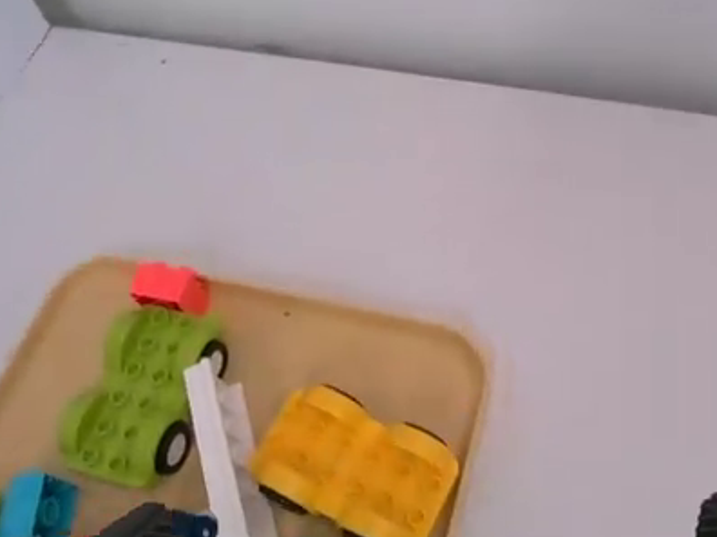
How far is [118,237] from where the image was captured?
1.561 ft

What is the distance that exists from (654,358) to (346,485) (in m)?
0.178

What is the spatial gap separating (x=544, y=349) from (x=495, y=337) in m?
0.028

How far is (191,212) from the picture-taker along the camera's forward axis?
47.7 cm

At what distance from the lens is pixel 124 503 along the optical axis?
37.9 cm

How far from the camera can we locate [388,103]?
500mm

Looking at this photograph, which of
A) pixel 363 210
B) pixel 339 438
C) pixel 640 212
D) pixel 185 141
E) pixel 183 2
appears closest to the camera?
pixel 339 438

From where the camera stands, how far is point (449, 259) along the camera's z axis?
424mm

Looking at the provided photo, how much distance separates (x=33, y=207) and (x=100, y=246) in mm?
67

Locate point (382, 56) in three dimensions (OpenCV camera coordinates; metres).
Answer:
(0.019, -0.160, 0.539)

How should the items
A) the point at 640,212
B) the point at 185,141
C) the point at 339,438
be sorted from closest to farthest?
the point at 339,438 < the point at 640,212 < the point at 185,141

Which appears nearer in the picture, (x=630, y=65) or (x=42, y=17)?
(x=630, y=65)

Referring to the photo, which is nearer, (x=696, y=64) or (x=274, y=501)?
(x=274, y=501)

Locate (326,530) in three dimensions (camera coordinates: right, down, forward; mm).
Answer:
(-15, 130, 351)

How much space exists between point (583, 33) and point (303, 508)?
34.4 centimetres

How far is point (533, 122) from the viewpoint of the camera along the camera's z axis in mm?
469

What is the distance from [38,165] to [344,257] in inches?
9.47

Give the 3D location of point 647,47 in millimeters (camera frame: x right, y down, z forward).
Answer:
(191, -146, 451)

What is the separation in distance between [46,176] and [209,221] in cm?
13.3

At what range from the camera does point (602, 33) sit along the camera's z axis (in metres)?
0.454

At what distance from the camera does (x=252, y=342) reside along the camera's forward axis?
41.4 cm

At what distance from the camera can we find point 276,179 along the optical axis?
1.572 ft

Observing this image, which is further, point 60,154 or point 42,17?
point 42,17
